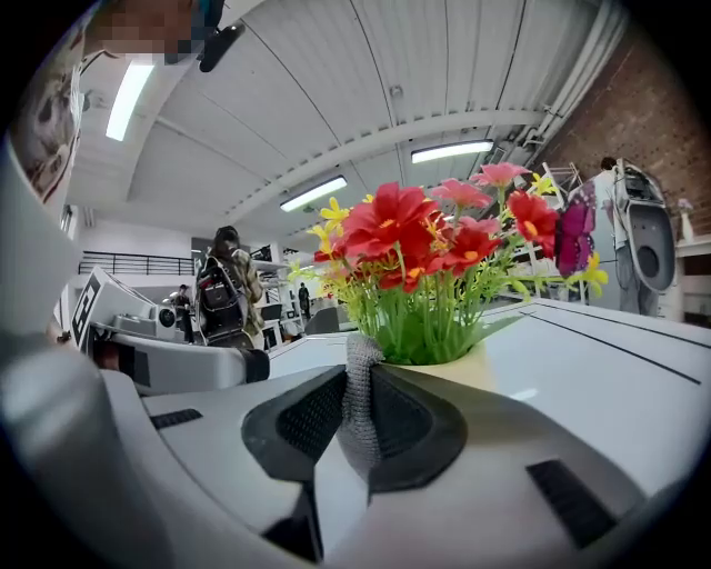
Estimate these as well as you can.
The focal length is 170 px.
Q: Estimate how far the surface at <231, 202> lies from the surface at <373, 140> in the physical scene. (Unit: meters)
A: 2.8 m
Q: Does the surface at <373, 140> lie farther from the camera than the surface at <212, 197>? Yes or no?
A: no
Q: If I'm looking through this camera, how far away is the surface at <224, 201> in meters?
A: 2.5 m
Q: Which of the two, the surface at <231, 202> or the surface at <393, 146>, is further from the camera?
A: the surface at <231, 202>
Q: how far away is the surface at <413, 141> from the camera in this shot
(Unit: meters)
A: 2.1 m
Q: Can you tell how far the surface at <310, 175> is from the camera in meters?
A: 2.3 m
